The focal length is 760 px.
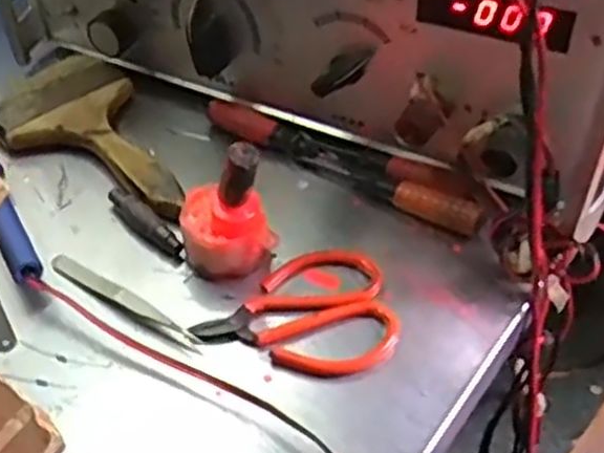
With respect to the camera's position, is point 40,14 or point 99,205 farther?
point 40,14

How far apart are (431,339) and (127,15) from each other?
1.026 ft

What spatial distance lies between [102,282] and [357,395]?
0.156 m

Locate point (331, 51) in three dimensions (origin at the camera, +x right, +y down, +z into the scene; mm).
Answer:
(18, -107, 468)

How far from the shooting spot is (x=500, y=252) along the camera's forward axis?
1.414 feet

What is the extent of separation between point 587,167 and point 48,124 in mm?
340

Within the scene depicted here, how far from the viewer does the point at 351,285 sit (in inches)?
17.17

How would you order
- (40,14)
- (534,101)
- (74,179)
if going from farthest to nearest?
(40,14)
(74,179)
(534,101)

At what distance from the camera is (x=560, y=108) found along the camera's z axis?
403 millimetres

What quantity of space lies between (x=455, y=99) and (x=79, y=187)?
0.803 feet

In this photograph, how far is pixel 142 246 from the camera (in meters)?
0.456

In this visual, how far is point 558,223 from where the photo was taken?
416 millimetres

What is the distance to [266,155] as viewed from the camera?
1.674ft

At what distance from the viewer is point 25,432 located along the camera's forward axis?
1.176 ft

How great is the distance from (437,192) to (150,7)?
23.6 centimetres

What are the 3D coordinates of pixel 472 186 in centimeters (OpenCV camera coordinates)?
(9.8, -2.3, 45.1)

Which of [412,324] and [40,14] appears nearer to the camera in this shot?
[412,324]

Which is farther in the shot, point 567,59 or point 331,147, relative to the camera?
point 331,147

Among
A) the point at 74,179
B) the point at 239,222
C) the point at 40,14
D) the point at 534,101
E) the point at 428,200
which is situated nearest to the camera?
the point at 534,101

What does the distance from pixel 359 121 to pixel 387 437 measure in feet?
0.692

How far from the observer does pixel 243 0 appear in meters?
0.477

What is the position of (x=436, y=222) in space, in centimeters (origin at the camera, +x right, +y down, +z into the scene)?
(7.8, -0.2, 45.4)

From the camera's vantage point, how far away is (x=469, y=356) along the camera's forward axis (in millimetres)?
404
